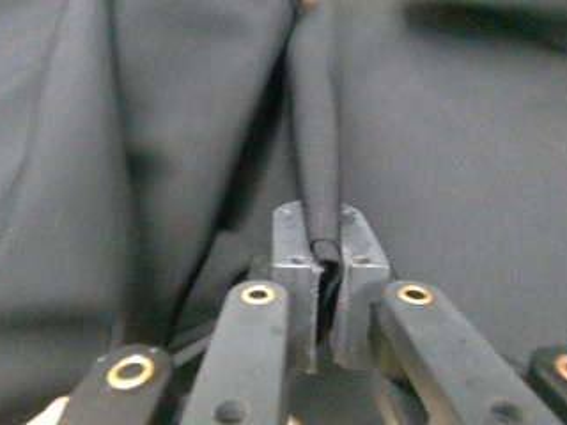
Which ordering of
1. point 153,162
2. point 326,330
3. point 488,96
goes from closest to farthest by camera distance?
point 326,330, point 153,162, point 488,96

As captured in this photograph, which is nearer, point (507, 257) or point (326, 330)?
point (326, 330)

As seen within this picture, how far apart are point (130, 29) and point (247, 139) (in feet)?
0.179

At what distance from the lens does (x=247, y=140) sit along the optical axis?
0.138m

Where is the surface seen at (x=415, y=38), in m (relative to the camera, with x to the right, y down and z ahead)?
(0.059, -0.078, 0.172)

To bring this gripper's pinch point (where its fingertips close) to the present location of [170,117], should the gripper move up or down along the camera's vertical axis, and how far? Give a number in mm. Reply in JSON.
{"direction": "up", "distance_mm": 39}

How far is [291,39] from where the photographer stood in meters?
0.153

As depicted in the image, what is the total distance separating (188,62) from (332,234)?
90 millimetres

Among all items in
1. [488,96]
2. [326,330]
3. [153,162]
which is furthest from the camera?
[488,96]

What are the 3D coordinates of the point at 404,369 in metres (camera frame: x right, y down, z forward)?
(0.019, 0.025, 0.062)

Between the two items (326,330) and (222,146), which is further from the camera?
(222,146)

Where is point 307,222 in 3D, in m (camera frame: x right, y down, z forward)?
(0.006, 0.002, 0.092)

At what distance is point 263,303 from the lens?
0.068m

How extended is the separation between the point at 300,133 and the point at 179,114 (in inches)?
1.69

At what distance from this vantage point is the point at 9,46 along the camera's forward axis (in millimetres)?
166

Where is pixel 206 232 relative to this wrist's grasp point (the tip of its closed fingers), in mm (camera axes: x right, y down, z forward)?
(-30, -1, 3)

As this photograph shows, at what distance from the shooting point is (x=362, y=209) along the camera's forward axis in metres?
0.134

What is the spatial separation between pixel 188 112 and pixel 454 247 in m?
0.097

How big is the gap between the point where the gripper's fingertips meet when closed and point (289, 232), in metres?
0.023

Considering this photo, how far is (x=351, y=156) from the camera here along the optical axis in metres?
0.147

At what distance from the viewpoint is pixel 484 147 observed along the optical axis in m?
0.147

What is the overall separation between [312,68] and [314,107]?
0.079ft

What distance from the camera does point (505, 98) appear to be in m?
0.162

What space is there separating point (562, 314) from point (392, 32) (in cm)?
13.0

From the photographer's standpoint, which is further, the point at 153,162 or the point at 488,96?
the point at 488,96

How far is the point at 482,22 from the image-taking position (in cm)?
17.6

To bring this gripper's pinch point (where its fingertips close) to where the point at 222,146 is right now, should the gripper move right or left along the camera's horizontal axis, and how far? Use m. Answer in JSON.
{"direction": "left", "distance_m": 0.027}
